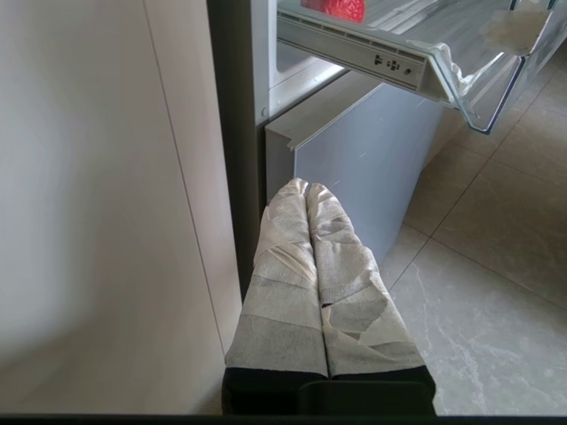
Relative to the camera, the spot at pixel (531, 252) sits at a depth of 132 cm.
Of the spot at pixel (161, 284) and the spot at pixel (497, 248), the more remote from the camera is the spot at pixel (497, 248).
The spot at pixel (520, 317) appears at a camera distance of 116 cm.
The real-world distance between the spot at pixel (464, 159) and the spot at pixel (127, 201) is approximately 156 cm.
The distance from the camera to the spot at pixel (127, 201) is 37 cm.
